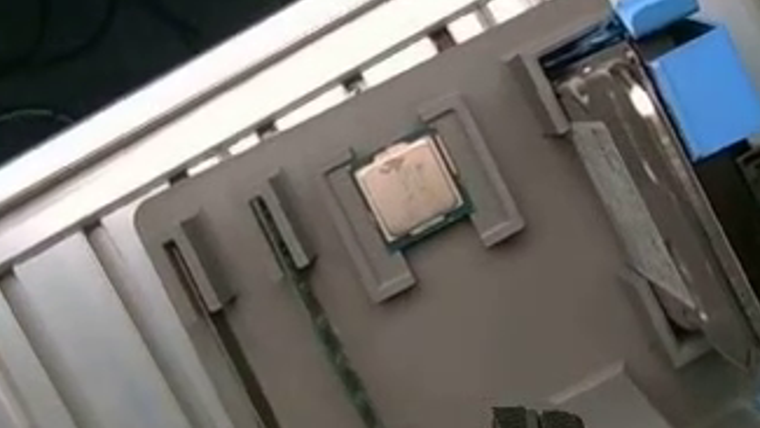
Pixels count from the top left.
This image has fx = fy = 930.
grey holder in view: yep
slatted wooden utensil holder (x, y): not in view
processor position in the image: <396, 192>
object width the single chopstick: not in view
